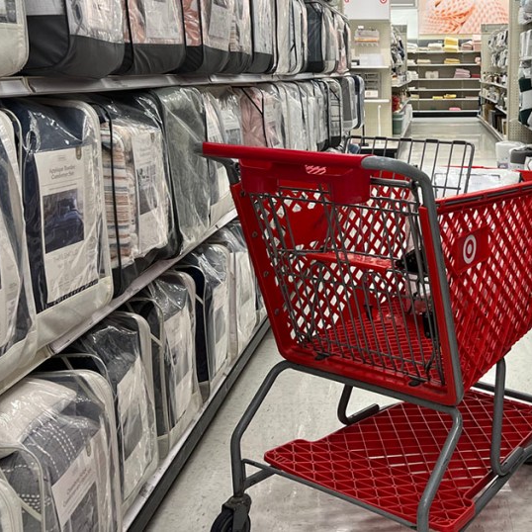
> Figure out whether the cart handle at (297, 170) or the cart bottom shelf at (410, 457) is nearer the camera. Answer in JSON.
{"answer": "cart handle"}
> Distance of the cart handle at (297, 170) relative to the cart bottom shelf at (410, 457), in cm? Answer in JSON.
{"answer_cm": 96.2}
